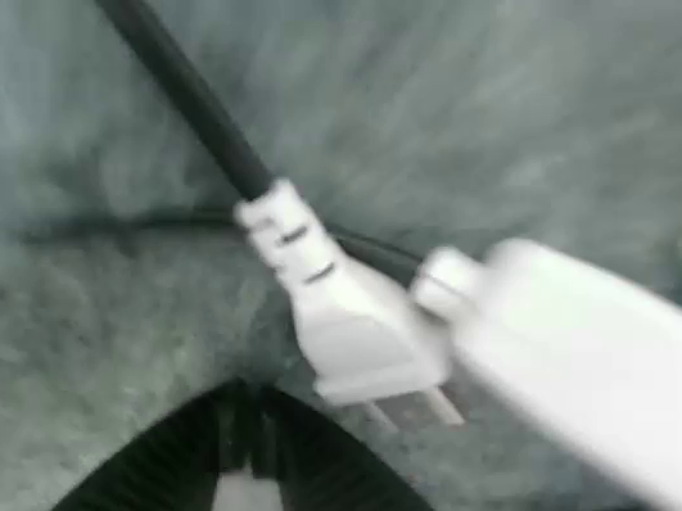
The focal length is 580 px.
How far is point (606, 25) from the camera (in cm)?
7.0
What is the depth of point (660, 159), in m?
0.079
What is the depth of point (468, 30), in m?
0.071
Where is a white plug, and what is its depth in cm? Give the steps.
Location: (339, 294)
Edges: (297, 335), (400, 287)
Span in the image = sqrt((400 - 297)**2 + (335 - 287)**2) = 114 px
Actual span ~ 1.8 cm
Depth = focal length * actual span / span in the image = 580 * 1.8 / 114 = 9.2 cm
